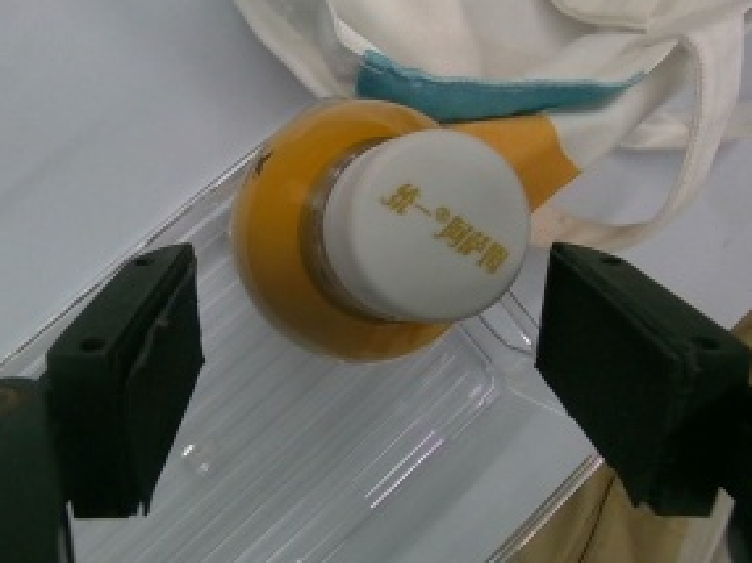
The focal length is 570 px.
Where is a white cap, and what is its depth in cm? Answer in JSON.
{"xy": [424, 209], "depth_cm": 8.6}
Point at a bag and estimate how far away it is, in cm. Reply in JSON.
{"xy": [464, 24], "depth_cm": 19.2}
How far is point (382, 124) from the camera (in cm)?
11.0
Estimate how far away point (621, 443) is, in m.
0.078
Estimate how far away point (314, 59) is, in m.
0.190
